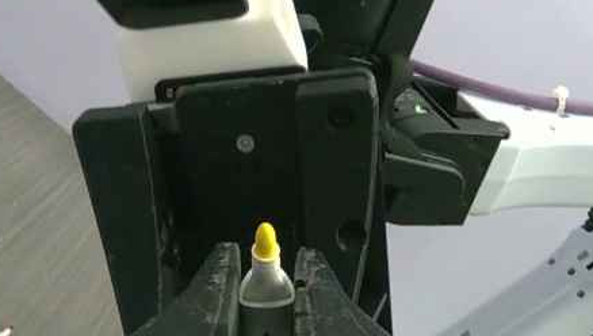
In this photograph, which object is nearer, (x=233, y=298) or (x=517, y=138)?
(x=233, y=298)

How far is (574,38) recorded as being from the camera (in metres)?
0.671

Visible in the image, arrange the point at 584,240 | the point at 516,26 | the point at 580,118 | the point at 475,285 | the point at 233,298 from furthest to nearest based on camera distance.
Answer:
the point at 475,285, the point at 516,26, the point at 584,240, the point at 580,118, the point at 233,298

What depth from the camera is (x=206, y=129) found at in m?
0.175

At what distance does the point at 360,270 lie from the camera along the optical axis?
17.4 centimetres

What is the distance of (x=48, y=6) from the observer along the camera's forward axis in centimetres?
67.4

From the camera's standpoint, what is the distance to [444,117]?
301mm

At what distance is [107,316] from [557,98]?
15.43 inches

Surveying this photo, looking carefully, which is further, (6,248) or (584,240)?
(6,248)

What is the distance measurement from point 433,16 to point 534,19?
111 mm

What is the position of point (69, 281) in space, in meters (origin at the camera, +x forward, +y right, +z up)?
(0.500, -0.198, -0.099)

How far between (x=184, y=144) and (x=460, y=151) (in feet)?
0.519

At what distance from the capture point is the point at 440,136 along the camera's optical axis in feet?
0.920

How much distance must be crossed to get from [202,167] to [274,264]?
2.66 inches

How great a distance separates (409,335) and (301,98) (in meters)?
0.714

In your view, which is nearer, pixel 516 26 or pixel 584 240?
pixel 584 240

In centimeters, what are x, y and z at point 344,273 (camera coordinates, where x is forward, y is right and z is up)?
(16.8, 1.4, -3.0)

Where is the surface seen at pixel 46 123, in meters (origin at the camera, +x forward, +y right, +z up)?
(0.672, -0.292, 0.051)

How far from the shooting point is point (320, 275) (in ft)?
0.374

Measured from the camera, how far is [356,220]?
0.548ft

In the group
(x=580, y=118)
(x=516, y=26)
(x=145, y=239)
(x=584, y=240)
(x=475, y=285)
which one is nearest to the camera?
(x=145, y=239)

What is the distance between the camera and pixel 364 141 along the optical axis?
0.539 feet

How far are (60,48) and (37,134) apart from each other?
118mm
